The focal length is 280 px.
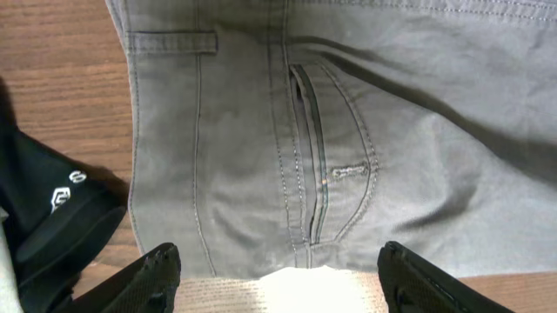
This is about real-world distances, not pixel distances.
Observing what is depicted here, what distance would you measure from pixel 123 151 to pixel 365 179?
0.501 ft

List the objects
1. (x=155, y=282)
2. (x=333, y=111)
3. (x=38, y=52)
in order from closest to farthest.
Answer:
1. (x=155, y=282)
2. (x=333, y=111)
3. (x=38, y=52)

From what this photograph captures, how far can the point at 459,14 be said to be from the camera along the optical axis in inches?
7.18

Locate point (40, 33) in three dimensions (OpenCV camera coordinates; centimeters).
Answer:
(-14.7, -7.5, 17.0)

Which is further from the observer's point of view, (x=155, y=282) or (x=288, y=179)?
(x=288, y=179)

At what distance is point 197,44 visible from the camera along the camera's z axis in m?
0.16

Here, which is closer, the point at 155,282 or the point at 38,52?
the point at 155,282

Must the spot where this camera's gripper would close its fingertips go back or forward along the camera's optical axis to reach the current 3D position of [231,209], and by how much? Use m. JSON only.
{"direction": "forward", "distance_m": 0.050}

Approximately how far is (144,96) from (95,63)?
5.0 centimetres

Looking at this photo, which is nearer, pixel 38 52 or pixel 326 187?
pixel 326 187

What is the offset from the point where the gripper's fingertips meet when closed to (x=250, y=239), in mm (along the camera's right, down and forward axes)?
(-16, 12, 62)

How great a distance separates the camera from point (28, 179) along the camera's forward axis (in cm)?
17.3

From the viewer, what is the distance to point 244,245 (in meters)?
0.16

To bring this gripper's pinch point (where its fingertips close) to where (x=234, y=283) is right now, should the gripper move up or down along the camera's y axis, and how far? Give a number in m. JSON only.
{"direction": "down", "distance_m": 0.058}

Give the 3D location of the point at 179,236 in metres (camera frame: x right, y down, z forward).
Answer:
(-0.054, 0.042, 0.149)

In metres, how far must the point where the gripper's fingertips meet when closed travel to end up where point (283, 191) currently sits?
0.05

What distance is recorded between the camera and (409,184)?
0.485 ft

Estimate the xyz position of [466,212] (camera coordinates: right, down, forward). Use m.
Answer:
(0.101, 0.030, 0.153)

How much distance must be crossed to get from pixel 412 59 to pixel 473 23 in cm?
5.0

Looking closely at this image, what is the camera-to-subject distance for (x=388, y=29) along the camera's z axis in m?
0.18

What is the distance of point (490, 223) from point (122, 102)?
231 millimetres

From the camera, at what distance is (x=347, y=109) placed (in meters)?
0.14

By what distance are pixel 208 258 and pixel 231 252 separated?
13 millimetres

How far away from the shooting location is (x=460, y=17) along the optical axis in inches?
7.21

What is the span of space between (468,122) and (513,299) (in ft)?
0.52

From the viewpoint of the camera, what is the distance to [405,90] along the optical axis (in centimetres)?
17.9

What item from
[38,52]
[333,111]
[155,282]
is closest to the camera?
[155,282]
